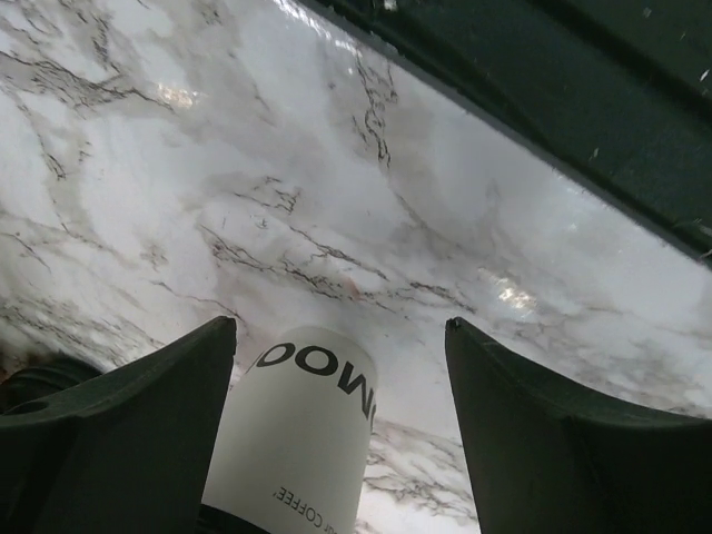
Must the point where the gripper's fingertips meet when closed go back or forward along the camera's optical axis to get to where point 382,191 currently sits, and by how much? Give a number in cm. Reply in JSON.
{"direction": "forward", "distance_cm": 2.2}

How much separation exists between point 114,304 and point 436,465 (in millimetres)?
211

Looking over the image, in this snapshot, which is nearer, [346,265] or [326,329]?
[346,265]

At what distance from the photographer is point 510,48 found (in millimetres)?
135

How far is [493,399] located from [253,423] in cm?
9.7

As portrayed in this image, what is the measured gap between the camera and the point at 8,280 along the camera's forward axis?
27.1 cm

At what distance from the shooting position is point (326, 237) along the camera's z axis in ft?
0.62

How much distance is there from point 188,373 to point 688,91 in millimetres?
163

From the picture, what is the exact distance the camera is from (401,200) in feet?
0.56

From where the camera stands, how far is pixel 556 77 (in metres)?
0.14

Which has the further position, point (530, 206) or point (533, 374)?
point (530, 206)

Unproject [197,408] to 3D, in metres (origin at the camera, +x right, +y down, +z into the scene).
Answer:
(-0.043, 0.036, 0.114)

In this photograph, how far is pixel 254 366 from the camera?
202 mm

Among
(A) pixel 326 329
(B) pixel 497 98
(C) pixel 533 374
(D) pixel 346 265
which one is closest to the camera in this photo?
(C) pixel 533 374

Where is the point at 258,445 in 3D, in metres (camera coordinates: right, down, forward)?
(-0.035, 0.061, 0.152)

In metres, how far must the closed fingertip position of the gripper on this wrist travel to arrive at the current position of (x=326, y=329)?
0.07

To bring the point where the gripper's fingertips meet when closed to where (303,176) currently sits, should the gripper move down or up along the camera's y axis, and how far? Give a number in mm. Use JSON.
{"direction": "up", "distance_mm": 58}

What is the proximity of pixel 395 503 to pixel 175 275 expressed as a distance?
20.3 centimetres

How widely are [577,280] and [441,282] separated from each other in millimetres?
53

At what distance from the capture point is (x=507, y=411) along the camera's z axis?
91 millimetres

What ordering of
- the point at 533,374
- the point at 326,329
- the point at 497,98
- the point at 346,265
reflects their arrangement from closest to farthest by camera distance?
the point at 533,374 < the point at 497,98 < the point at 346,265 < the point at 326,329

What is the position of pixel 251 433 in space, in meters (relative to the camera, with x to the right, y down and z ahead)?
(-0.039, 0.058, 0.157)

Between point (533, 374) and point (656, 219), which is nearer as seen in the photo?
point (533, 374)

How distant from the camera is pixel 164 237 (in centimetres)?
21.5

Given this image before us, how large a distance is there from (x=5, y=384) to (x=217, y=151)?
0.24 metres

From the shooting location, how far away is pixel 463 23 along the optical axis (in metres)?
0.14

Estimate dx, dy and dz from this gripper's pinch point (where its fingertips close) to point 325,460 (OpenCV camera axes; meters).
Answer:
(-0.006, 0.050, 0.009)
